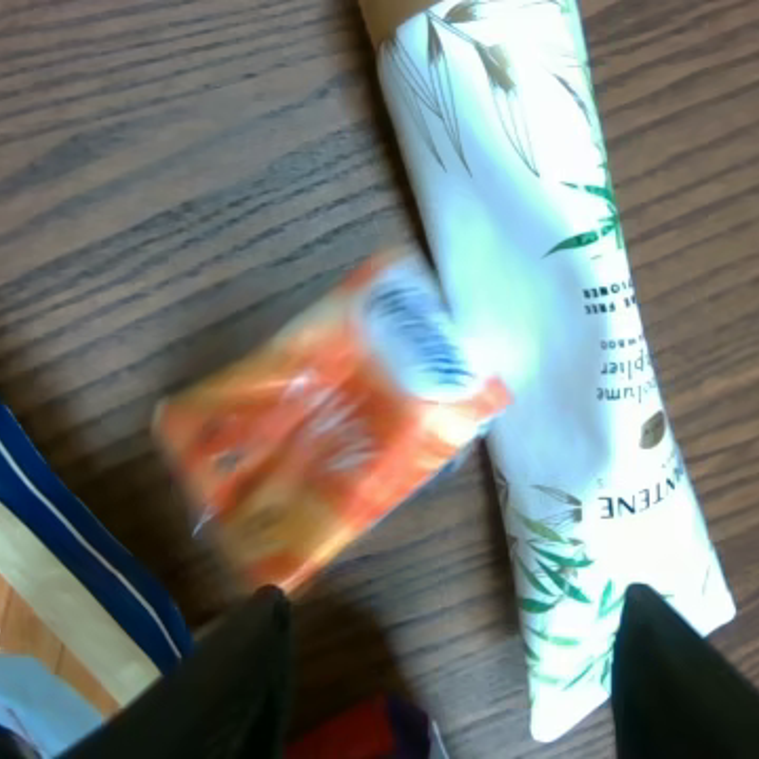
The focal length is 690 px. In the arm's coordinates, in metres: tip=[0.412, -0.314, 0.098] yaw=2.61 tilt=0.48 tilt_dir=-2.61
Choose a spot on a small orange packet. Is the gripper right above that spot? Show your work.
Small orange packet: at (315, 433)
Spot straight below the gripper: (368, 514)
Offset right in the picture ≈ -0.011 m
Offset up in the picture ≈ 0.018 m
Picture right, in the arm's axes = (cos(yaw), sin(yaw)) = (cos(2.61), sin(2.61)) = (-0.862, 0.507)
Picture up, in the arm's axes = (-sin(yaw), cos(yaw)) = (-0.507, -0.862)
Move = offset right × picture right + offset up × picture up = -0.011 × (-0.862, 0.507) + 0.018 × (-0.507, -0.862) = (0.000, -0.021) m
Target = tip + move = (0.412, -0.314) + (0.000, -0.021) = (0.412, -0.335) m
Distance to move = √(0.000² + (-0.021)²) = 0.021 m
Lined up (within 0.02 m)? 0.021 ≥ 0.02, so no
